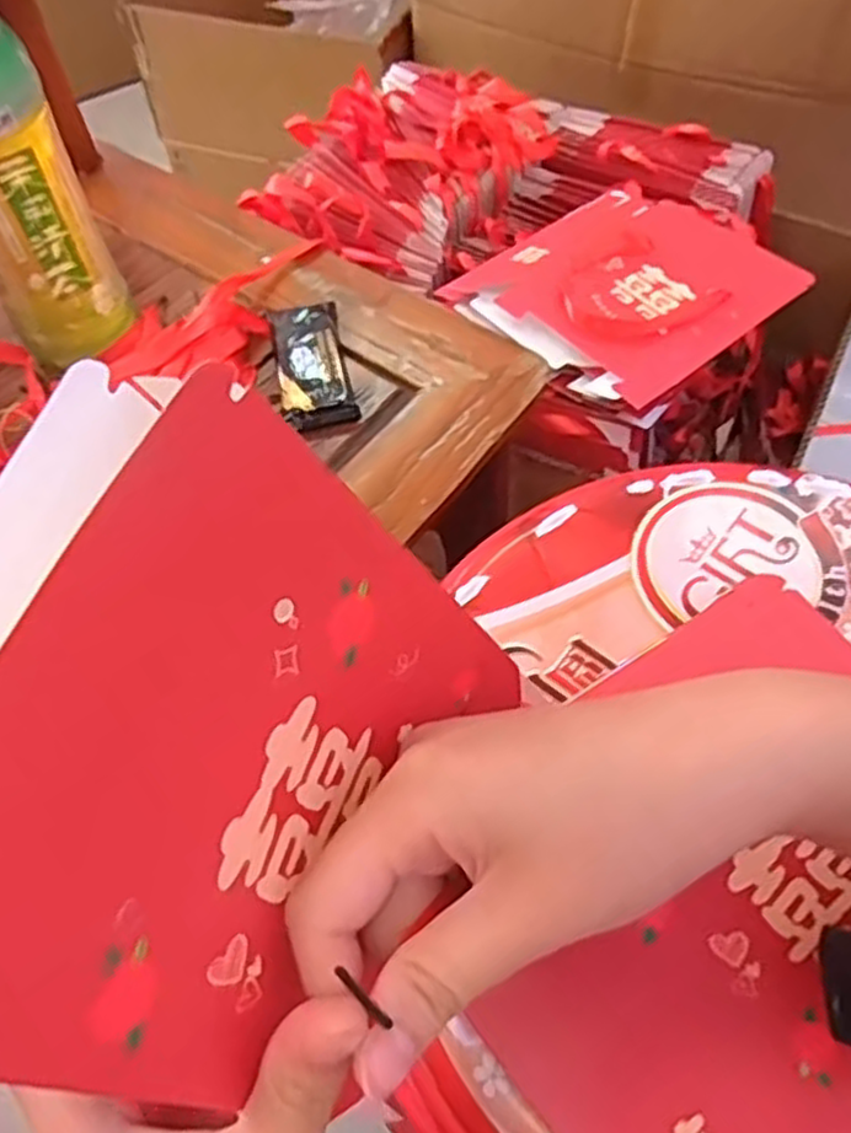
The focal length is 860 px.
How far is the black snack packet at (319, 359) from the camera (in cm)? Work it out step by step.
Edge pixels: (299, 306), (325, 428)
Real size ≈ 7.0 cm
Size in pixels = √((325 - 299)² + (428 - 306)²) = 125 px
Distance from the camera = focal length × real size / size in pixels = 860 × 7.0 / 125 = 48.2 cm
